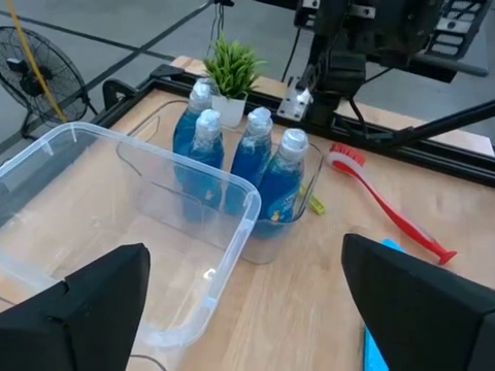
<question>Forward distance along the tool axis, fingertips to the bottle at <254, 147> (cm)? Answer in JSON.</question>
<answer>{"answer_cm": 32.3}</answer>
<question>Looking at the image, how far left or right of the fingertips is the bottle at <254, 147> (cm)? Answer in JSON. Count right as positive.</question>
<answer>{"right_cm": 4.2}</answer>
